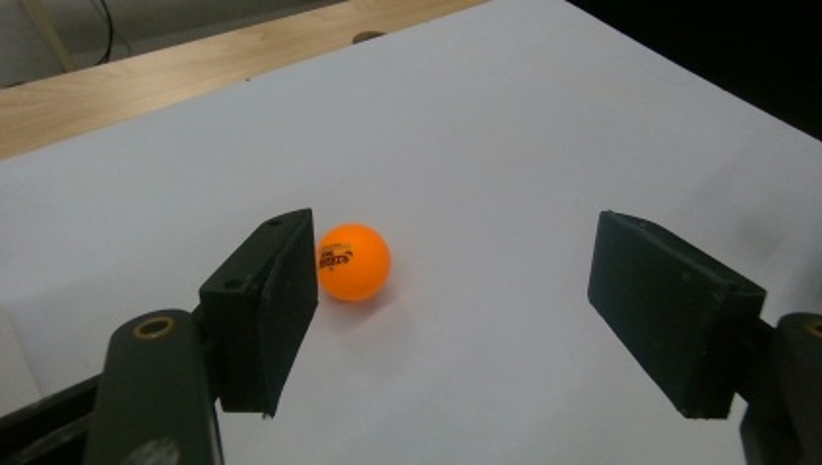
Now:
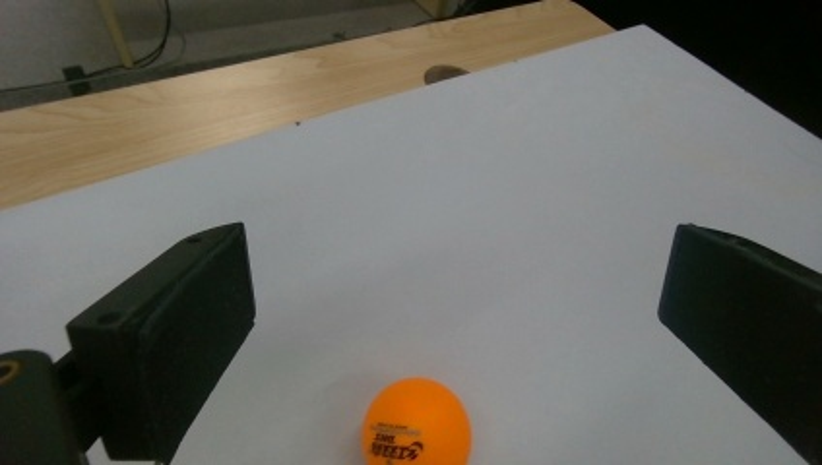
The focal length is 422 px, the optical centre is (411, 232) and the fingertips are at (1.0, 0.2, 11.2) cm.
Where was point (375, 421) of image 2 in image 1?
[323, 246]
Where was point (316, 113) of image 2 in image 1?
[263, 71]
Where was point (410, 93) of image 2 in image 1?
[340, 51]
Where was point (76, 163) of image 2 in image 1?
[66, 126]
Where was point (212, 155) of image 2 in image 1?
[180, 107]
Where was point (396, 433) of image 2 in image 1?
[334, 248]
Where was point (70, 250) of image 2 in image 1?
[80, 180]
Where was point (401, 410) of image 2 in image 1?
[341, 238]
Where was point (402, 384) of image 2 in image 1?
[344, 227]
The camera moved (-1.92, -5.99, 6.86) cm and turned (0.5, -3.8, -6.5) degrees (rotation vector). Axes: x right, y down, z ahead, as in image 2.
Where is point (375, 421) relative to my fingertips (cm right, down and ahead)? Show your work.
Match in image 1: (323, 246)
Lens distortion: small
With the camera's turn undone = (323, 246) rotated by (-0.5, 3.8, 6.5) degrees = (351, 241)
Shift in y = 241 − 421 = -180 px
Pixels from centre = 241 − 232 = 9 px
Depth = (focal length × move down − pixels from centre × move ahead) ÷ shift = (422 × (-5.99) − 9 × 6.86) ÷ (-180) = (-2527.78 − 61.74) ÷ (-180) = -2589.52 ÷ (-180) = 14.4 cm
Right of the camera = (x − centre x) × depth ÷ focal length = (375 − 411) × 14.4 ÷ 422 = -1.2 cm
Down from the camera = (y − centre y) × depth ÷ focal length = (421 − 232) × 14.4 ÷ 422 = 6.4 cm
From the fingertips = (right, down, depth) − fingertips = (-1.2, 6.4, 14.4) − (1.0, 0.2, 11.2) = (-2.2, 6.2, 3.2) cm
Between the fingers? no
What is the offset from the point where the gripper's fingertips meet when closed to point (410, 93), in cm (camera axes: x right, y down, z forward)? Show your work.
Match in image 1: (340, 51)
Lens distortion: small
With the camera's turn undone = (340, 51) rotated by (-0.5, 3.8, 6.5) degrees = (389, 51)
Shift in y = 51 − 93 = -42 px
Pixels from centre = 51 − 232 = -181 px
Depth = (focal length × move down − pixels from centre × move ahead) ÷ shift = (422 × (-5.99) − (-181) × 6.86) ÷ (-42) = (-2527.78 − (-1241.66)) ÷ (-42) = -1286.12 ÷ (-42) = 30.6 cm
Right of the camera = (x − centre x) × depth ÷ focal length = (410 − 411) × 30.6 ÷ 422 = -0.1 cm
Down from the camera = (y − centre y) × depth ÷ focal length = (93 − 232) × 30.6 ÷ 422 = -10.1 cm
From the fingertips = (right, down, depth) − fingertips = (-0.1, -10.1, 30.6) − (1.0, 0.2, 11.2) = (-1.1, -10.3, 19.4) cm
Between the fingers? no
